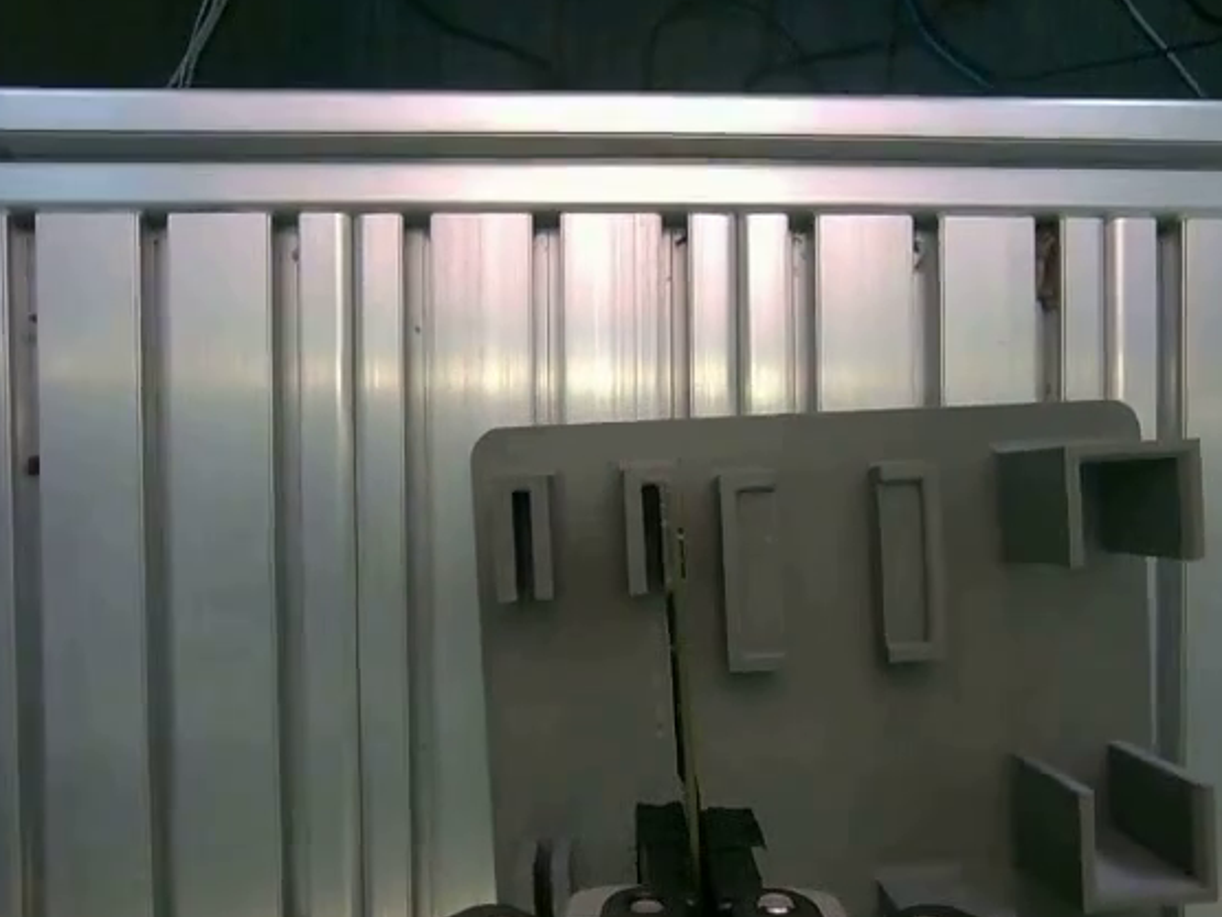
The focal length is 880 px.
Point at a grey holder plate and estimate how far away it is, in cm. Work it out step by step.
Position in the image: (917, 634)
Edge pixels: (489, 714), (1150, 689)
Span in pixels = sqrt((1150 - 489)^2 + (714 - 689)^2) = 661 px
Physical span: about 20.5 cm
Distance = focal length * physical span / span in pixels = 880 * 20.5 / 661 = 27.3 cm
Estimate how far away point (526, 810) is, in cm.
26.3
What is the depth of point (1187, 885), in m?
0.235
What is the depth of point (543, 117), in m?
0.267
